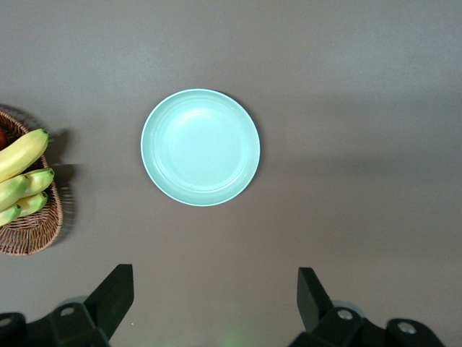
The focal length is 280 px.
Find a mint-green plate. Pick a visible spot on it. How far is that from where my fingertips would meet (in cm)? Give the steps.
Where the fingertips would meet: at (215, 282), depth: about 16.4 cm
Mint-green plate: at (201, 142), depth: about 48.3 cm
Ahead = object depth - fingertip depth = 48.3 - 16.4 = 31.9 cm
Right of the fingertips: about -4.5 cm
Down from the fingertips: about -12.0 cm
Distance = sqrt(ahead^2 + right^2 + down^2) = sqrt(31.9^2 + (-4.5)^2 + (-12.0)^2) = 34.4 cm
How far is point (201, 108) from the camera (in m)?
0.463
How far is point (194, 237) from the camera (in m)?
0.545
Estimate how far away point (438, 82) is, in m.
0.450
